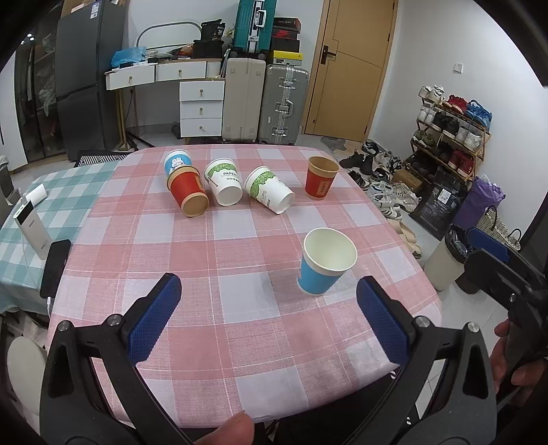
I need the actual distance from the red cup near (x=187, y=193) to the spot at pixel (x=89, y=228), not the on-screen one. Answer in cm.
23.7
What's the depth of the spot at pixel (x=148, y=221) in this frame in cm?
36.1
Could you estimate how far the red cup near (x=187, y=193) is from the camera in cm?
36.0
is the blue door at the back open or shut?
The door at the back is shut, but it's brown wood, not blue.
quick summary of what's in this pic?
A black robot gripper is open over a pink checked table with several cups and bottle-like containers, in a room with suitcases, white drawers, a wooden door and a rack of shoes behind.
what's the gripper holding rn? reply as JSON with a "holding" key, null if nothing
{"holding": null}
